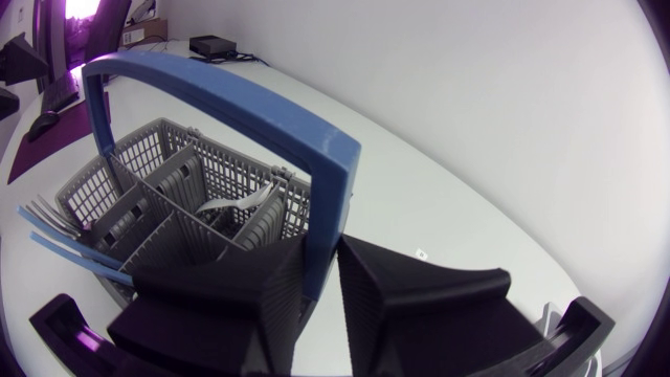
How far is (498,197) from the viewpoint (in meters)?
0.437

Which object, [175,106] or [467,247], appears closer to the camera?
[467,247]

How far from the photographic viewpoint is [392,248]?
300 millimetres

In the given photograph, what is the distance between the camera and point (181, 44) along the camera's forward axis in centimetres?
88.4

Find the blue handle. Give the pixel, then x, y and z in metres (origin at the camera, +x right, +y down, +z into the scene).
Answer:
(225, 100), at (-0.029, -0.023, 0.064)

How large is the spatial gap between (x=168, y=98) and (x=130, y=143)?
37.3 centimetres

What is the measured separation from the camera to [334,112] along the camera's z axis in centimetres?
56.5

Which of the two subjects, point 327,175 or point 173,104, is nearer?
point 327,175

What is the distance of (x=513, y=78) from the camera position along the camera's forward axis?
327mm

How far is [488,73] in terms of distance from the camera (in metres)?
0.362

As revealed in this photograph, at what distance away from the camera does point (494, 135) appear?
0.402m

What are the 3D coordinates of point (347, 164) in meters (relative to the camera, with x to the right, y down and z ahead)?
(0.006, -0.003, 0.065)

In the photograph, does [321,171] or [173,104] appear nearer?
[321,171]

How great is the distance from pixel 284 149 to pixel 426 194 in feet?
1.296

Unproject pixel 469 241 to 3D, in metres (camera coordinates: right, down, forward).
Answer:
(0.243, 0.110, 0.339)

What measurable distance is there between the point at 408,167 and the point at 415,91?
179 mm

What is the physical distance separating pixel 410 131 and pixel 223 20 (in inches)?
37.61

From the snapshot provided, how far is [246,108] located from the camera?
0.207ft

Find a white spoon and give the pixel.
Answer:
(236, 199)
